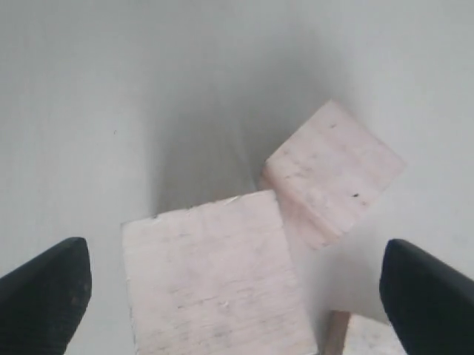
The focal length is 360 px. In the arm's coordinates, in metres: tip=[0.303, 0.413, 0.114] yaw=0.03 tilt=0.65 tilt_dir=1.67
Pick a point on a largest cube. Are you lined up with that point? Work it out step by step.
Largest cube: at (214, 274)
Spot straight below the gripper: (238, 264)
Error right in the image ≈ -0.011 m
Error up in the image ≈ -0.005 m
Image right, in the arm's axes = (cos(yaw), sin(yaw)) = (cos(0.03), sin(0.03)) = (1.000, 0.030)
Image up, in the arm's axes = (-sin(yaw), cos(yaw)) = (-0.030, 1.000)
Move = error right * image right + error up * image up = -0.011 * (1.000, 0.030) + (-0.005) * (-0.030, 1.000) = (-0.011, -0.005) m
New position = tip + move = (0.303, 0.413) + (-0.011, -0.005) = (0.292, 0.408) m
Length of the move = sqrt((-0.011)^2 + (-0.005)^2) = 0.012 m
Lined up (within 0.02 m)? 0.012 < 0.02, so yes
